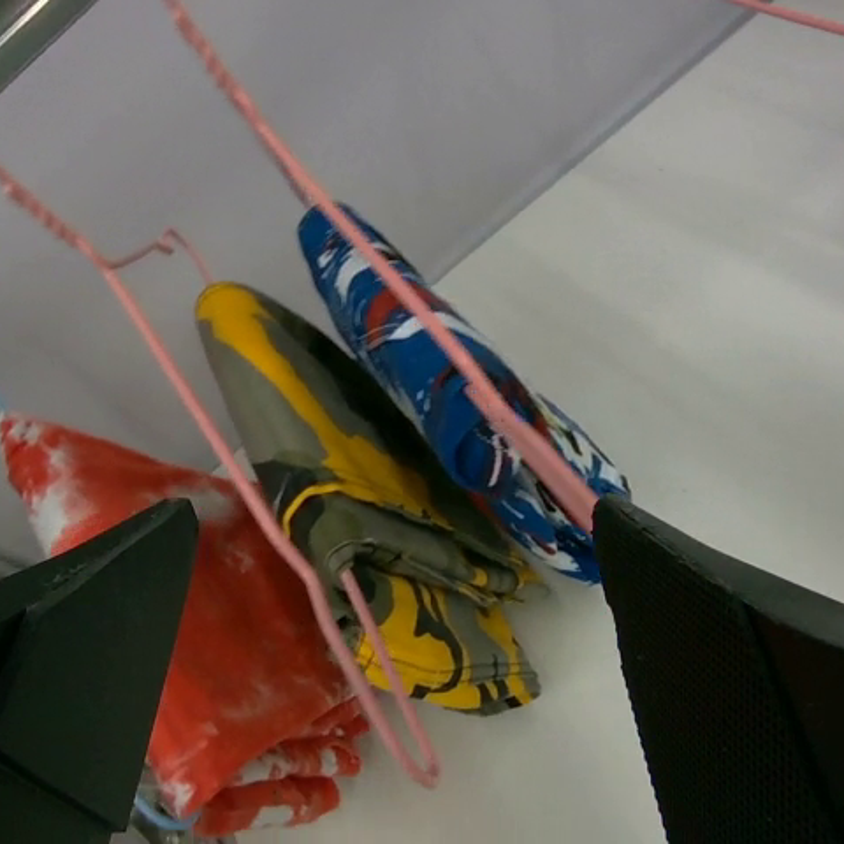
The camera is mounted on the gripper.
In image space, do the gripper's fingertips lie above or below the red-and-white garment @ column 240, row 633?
The gripper's fingertips appear above the red-and-white garment @ column 240, row 633 in the picture.
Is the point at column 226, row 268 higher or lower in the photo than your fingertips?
The point at column 226, row 268 is higher in the photo.
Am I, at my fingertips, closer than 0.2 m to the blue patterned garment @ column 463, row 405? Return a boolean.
true
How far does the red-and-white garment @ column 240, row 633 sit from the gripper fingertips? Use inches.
Something like 11.5 in.
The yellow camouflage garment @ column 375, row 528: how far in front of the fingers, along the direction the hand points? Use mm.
82 mm from the fingertips.
